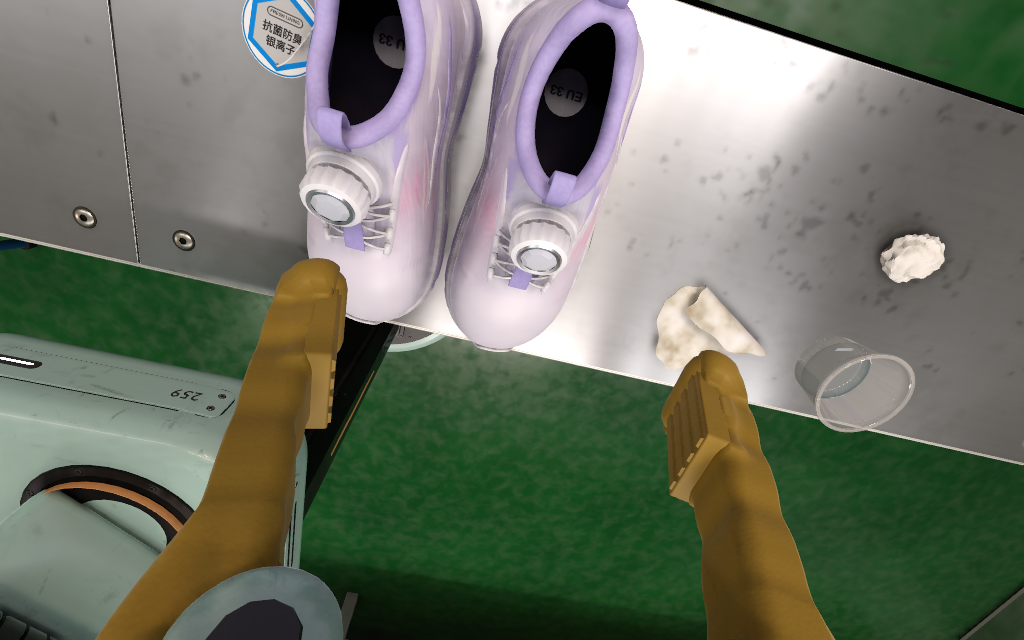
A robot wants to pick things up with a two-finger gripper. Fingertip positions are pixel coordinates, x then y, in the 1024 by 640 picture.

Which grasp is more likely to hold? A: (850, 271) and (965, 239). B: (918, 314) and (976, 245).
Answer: A

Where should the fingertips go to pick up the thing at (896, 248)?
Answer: [[878, 290], [933, 217]]

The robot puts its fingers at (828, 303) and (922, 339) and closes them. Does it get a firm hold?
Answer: No

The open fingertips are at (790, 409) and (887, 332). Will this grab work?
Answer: Yes

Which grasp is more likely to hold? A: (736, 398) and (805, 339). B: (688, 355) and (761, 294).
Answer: B

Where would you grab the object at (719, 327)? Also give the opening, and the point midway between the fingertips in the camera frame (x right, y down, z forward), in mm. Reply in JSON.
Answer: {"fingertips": [[699, 343], [747, 308]], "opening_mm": 44, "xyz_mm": [165, 5, 344]}

